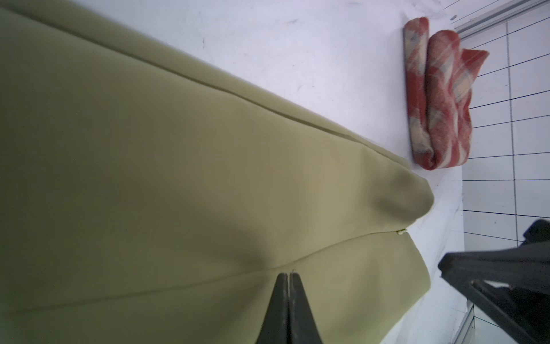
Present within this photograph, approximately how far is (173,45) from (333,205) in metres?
0.135

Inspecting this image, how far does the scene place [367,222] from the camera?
17.3cm

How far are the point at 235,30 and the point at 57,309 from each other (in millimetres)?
152

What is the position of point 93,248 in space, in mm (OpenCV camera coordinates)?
(-73, 28, 74)

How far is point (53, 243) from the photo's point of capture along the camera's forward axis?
2.71 inches

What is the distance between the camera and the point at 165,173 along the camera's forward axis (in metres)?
0.086

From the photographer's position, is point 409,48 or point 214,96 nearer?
point 214,96

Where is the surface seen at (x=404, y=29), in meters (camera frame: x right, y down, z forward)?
(0.191, -0.209, 0.302)

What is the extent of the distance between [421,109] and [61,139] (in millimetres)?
373

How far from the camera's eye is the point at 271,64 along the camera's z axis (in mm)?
142

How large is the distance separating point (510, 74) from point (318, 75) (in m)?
0.675

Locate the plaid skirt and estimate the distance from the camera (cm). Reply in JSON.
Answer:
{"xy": [431, 98], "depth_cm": 29.4}

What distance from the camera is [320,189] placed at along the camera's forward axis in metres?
0.135

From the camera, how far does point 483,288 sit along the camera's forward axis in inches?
5.15

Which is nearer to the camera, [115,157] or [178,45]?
[115,157]

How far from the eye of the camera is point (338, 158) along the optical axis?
15.2cm

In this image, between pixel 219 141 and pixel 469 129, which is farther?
pixel 469 129

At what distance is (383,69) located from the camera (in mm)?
256
